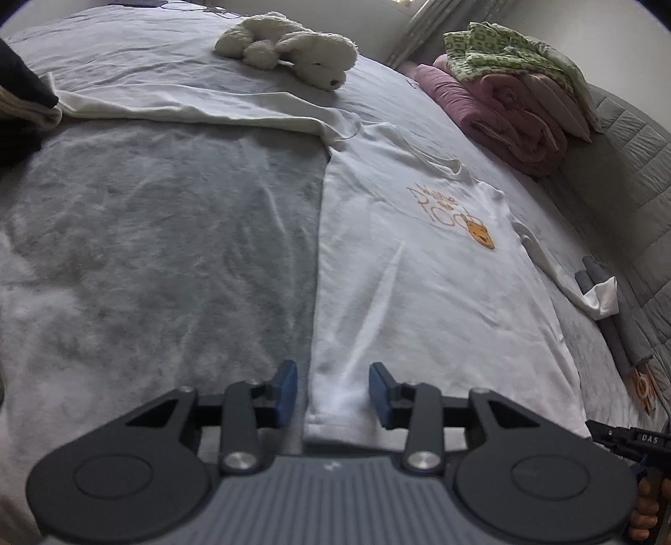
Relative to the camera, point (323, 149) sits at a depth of 0.326 m.
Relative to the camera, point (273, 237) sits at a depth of 0.211 m.
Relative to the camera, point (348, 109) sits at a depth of 0.480 m.
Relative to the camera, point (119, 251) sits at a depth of 0.151 m.
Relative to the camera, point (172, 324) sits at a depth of 0.144 m.
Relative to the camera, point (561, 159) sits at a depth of 0.943 m.
